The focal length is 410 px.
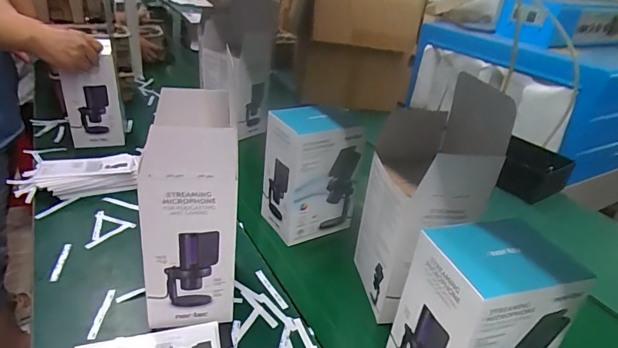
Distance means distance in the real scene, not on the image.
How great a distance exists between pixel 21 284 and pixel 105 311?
1391 mm

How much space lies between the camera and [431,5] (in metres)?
1.891

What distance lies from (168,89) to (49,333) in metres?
0.378

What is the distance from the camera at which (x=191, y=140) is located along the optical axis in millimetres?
461

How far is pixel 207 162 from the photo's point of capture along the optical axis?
1.580 feet

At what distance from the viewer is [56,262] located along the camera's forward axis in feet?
2.241

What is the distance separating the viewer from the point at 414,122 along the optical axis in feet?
2.139

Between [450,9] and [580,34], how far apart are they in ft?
1.887

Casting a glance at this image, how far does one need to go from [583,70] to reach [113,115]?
132.7 centimetres

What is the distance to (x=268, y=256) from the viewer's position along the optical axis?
83.7 cm

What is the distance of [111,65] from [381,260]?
741 mm

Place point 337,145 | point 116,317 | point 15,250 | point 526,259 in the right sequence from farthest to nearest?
point 15,250
point 337,145
point 116,317
point 526,259

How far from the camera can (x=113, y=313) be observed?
23.82 inches

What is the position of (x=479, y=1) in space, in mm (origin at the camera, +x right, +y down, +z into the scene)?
(837, -845, 2013)

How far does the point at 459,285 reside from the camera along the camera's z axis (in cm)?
42.5

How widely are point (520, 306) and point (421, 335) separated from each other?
12.9cm

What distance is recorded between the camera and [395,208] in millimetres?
582

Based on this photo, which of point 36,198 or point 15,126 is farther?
point 15,126

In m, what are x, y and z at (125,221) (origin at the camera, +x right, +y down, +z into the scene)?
(-0.346, 0.090, 0.781)

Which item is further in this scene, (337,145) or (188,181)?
(337,145)

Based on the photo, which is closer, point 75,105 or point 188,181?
point 188,181

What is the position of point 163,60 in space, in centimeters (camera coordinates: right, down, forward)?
(-61.4, -48.0, 174.3)

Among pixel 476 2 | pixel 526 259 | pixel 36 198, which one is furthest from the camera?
pixel 476 2
